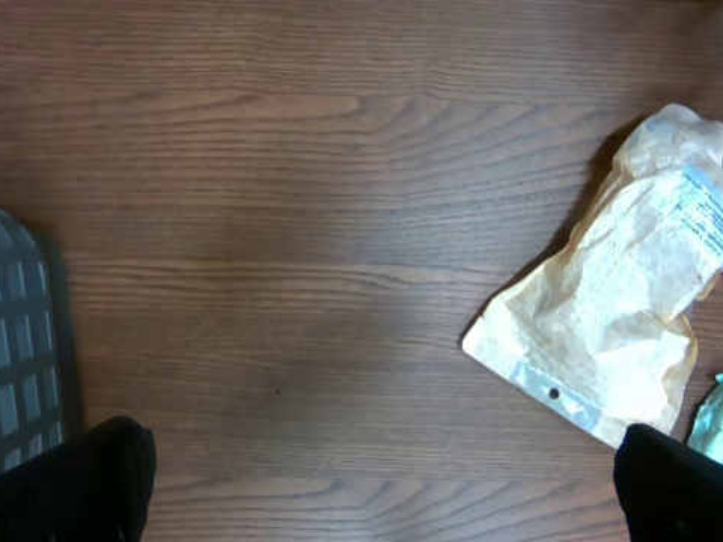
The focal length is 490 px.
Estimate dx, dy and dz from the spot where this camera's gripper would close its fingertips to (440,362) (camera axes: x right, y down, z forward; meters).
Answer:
(0.057, 0.034, 0.268)

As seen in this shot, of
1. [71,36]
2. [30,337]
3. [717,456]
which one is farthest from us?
[71,36]

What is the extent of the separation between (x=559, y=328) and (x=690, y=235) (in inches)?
3.96

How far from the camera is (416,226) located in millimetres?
361

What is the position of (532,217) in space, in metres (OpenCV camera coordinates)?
(0.128, -0.040, 0.360)

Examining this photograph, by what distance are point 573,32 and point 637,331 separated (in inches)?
8.80

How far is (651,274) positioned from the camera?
31.6 centimetres

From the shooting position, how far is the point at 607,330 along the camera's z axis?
12.79 inches

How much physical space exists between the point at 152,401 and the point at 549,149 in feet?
1.15

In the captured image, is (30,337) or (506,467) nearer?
(30,337)

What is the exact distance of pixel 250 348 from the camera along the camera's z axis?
1.200 ft

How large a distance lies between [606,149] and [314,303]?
0.808 feet

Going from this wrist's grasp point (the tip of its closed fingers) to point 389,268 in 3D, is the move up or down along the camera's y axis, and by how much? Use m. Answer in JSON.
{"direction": "up", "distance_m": 0.036}

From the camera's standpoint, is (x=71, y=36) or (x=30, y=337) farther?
(x=71, y=36)

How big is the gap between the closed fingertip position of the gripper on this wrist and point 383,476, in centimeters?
29.7

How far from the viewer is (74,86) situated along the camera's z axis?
0.36 metres

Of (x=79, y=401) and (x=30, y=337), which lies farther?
(x=79, y=401)

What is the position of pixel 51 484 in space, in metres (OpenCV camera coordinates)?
(-0.045, 0.031, 0.072)

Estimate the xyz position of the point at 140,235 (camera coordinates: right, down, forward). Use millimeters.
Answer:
(-162, -26, 365)

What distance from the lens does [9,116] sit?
0.36 m

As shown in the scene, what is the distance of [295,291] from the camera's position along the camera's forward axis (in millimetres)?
364

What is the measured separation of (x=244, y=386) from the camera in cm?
36.6

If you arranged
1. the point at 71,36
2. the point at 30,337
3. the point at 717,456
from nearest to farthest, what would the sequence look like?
the point at 30,337 < the point at 717,456 < the point at 71,36

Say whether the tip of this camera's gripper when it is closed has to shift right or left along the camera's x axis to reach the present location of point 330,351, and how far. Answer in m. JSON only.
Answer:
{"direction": "left", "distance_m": 0.025}

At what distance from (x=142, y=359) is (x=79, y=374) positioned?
4.8cm

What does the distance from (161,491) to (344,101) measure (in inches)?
12.63

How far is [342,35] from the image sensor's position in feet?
1.18
